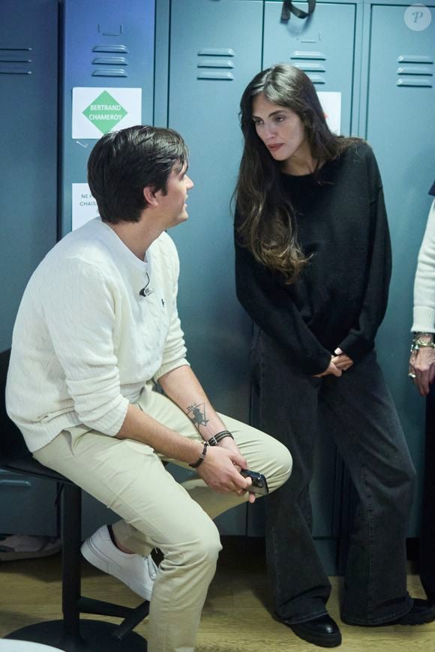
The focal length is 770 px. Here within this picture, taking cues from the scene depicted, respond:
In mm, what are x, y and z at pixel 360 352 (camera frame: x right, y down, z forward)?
(432, 79, 2330)

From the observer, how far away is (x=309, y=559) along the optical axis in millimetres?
2377

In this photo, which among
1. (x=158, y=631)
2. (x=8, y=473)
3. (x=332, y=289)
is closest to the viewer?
(x=158, y=631)

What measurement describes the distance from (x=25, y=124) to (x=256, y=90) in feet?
2.80

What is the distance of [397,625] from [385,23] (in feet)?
6.33

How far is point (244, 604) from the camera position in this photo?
2551 millimetres

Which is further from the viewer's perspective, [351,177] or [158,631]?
[351,177]

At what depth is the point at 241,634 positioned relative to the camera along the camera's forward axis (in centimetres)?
236

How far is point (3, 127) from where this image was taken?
8.59ft

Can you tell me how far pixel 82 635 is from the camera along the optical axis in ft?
7.34

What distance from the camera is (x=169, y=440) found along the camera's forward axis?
6.45 feet

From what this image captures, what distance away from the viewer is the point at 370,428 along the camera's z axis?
2.35m

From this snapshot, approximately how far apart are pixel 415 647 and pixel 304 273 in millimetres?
1165

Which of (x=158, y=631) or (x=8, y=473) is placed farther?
(x=8, y=473)

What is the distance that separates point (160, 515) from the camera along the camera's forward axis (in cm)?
184

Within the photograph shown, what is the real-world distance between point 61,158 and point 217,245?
0.60 meters

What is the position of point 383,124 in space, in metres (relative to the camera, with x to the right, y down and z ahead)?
(0.55, -0.67, 2.55)

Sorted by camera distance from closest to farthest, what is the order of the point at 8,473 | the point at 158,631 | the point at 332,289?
the point at 158,631 < the point at 332,289 < the point at 8,473

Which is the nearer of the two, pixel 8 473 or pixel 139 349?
pixel 139 349

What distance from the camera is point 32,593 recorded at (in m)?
2.57

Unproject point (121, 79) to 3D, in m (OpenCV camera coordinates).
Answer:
(-0.32, -0.81, 2.53)

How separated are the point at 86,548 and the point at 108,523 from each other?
0.60 m

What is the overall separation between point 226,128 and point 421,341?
94cm
